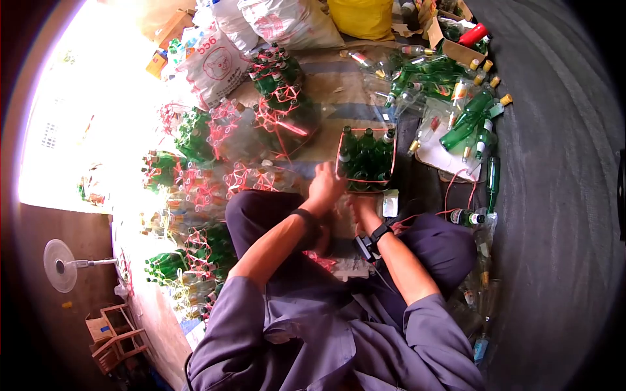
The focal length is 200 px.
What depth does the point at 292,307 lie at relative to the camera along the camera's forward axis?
406 millimetres

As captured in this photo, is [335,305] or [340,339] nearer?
[340,339]

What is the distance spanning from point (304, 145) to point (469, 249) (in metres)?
0.737

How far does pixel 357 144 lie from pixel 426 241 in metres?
0.408

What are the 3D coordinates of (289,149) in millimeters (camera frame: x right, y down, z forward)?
(-151, -189, 802)

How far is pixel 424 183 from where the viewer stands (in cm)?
78.8

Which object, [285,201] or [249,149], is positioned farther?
[249,149]

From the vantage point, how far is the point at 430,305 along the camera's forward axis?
0.863ft

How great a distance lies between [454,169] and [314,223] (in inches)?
26.51

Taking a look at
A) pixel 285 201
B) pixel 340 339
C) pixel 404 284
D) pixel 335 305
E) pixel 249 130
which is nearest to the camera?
pixel 340 339

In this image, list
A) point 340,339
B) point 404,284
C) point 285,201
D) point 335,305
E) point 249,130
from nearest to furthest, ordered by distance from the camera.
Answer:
1. point 340,339
2. point 404,284
3. point 335,305
4. point 285,201
5. point 249,130

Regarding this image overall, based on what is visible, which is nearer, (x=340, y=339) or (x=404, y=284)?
(x=340, y=339)

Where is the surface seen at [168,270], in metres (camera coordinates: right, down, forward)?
(-0.808, 0.379, 0.735)

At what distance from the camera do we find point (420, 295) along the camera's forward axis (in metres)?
0.302

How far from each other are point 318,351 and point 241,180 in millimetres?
565

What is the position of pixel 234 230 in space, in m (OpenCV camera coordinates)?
(-0.210, 0.078, 0.418)

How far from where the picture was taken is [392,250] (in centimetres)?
39.0

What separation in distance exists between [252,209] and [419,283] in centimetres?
37.4

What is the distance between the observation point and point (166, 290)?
94.2cm

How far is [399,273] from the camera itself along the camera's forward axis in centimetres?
35.2

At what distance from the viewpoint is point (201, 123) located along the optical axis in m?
0.816

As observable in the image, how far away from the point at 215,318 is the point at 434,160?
2.932 ft

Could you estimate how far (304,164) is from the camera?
0.862 meters
